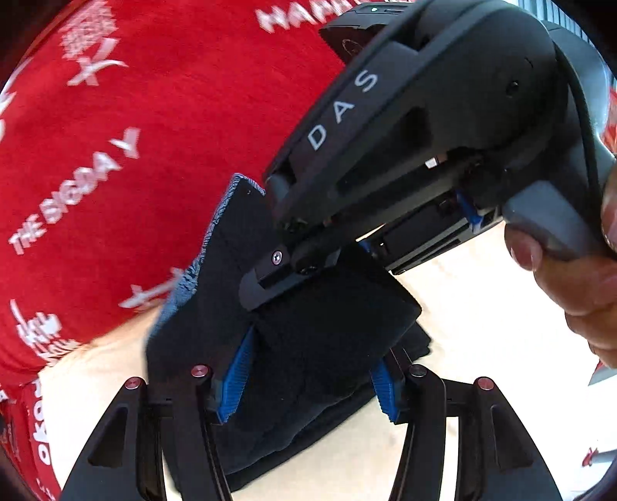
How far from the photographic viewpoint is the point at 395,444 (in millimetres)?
176

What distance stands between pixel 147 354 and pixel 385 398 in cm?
27.6

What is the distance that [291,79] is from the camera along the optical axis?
0.801 ft

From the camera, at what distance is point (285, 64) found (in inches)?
8.96

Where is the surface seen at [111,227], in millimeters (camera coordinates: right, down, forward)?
(-253, -45, 222)

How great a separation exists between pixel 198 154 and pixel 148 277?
0.179 meters

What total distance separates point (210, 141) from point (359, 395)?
328 mm

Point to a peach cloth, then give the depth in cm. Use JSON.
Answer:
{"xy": [482, 308], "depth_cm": 24.2}

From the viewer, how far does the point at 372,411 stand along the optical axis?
0.667ft

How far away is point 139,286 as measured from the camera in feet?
0.903

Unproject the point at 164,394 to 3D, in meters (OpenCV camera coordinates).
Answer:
(-0.055, 0.049, 0.067)

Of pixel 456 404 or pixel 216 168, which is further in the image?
pixel 216 168

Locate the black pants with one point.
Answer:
[324, 335]

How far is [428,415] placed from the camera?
0.190ft

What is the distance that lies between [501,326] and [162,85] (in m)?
0.494

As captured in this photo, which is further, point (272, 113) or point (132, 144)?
point (272, 113)

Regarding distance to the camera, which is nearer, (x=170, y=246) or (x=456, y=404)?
(x=456, y=404)

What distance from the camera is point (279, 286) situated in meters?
0.103

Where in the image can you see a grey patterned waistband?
(185,281)

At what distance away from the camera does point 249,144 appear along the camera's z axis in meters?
0.268
